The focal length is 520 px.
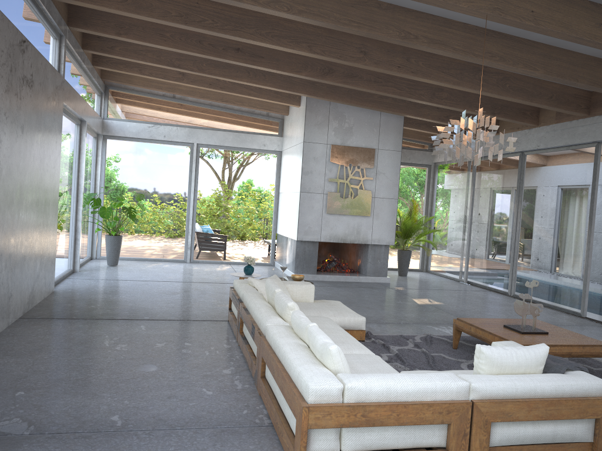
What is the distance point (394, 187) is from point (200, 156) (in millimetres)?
4380

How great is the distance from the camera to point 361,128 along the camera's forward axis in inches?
406

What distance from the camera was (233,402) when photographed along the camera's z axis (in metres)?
3.76

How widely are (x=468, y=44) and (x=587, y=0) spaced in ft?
4.36

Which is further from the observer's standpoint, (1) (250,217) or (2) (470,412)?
(1) (250,217)

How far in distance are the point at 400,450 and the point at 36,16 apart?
608cm

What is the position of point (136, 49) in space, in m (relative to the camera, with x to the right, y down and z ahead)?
(-2.74, -2.93, 8.68)

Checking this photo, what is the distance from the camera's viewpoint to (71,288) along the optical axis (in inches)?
305

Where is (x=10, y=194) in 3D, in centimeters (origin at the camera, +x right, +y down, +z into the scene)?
(-290, -31, 521)

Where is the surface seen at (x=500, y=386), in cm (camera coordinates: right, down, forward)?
(115, 92, 299)

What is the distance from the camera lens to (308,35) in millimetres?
6961

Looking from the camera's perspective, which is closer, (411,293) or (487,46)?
(487,46)

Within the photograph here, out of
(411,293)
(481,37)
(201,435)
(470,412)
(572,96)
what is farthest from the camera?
(411,293)

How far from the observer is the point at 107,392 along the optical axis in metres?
3.79

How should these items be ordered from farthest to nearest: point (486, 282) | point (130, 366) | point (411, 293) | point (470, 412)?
point (486, 282) → point (411, 293) → point (130, 366) → point (470, 412)

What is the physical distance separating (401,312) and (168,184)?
20.8ft

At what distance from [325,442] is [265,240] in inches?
373

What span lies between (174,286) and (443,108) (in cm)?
599

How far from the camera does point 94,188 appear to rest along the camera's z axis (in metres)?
11.2

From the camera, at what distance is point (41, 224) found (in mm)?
6501

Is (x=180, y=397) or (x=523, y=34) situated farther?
(x=523, y=34)

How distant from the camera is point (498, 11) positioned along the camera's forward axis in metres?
4.99

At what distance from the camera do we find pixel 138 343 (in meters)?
5.08
